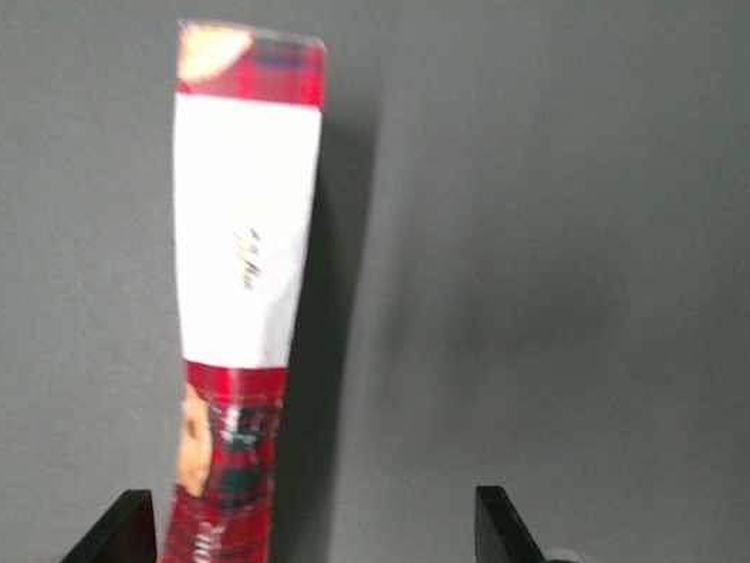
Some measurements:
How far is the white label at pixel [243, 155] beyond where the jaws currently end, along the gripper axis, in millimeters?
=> 6 millimeters
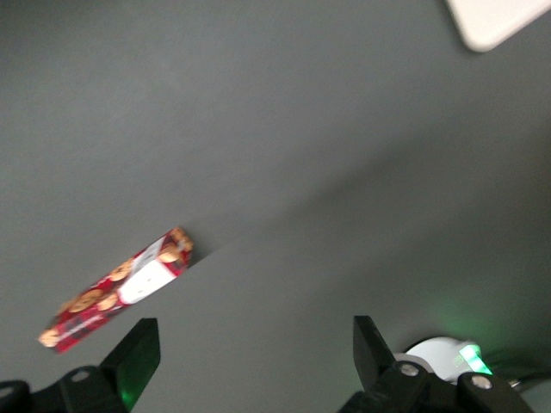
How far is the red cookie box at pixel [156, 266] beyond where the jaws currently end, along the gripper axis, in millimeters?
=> 288 millimeters
